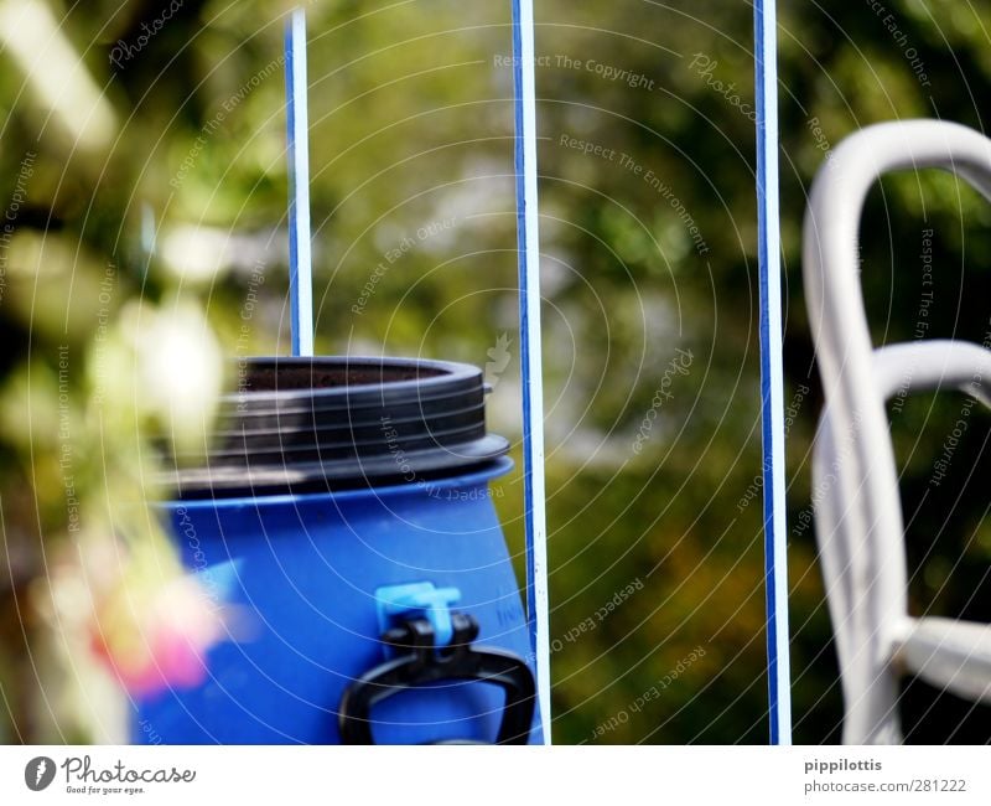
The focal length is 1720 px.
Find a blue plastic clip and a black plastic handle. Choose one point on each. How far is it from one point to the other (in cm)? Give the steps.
Blue plastic clip: pixel (418, 605), depth ≈ 165.9 cm
Black plastic handle: pixel (435, 672), depth ≈ 167.0 cm
Gap across the image ≈ 6.8 cm
Depth gap = 167.0 - 165.9 = 1.1 cm
Total distance = √(gap across the image² + depth gap²) = √(6.8² + 1.1²) = 6.9 cm
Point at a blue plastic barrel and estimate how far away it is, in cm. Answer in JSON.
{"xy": [349, 568], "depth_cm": 166.9}
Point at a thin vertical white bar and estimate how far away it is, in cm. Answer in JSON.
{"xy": [297, 187], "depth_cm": 199.4}
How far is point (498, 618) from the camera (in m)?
1.79
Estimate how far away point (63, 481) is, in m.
1.04
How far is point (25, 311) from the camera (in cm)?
101.7
